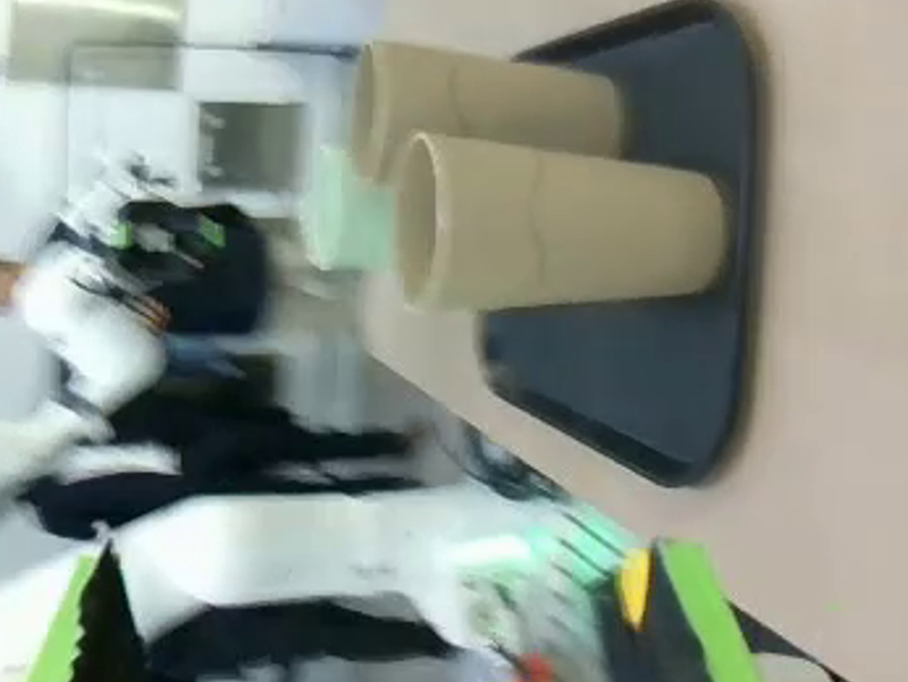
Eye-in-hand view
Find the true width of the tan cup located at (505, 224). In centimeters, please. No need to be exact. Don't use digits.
Seven centimetres.
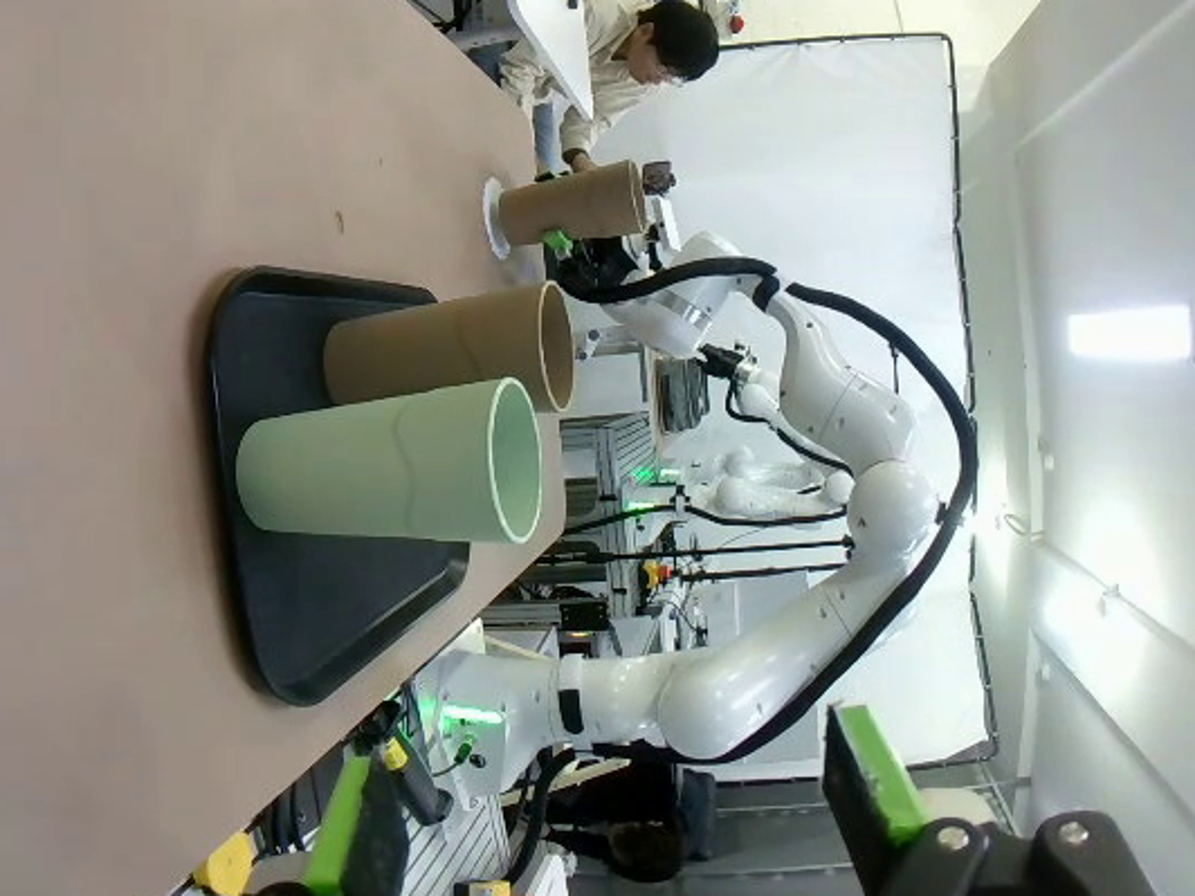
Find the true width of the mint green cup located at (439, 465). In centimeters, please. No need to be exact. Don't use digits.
Seven centimetres.
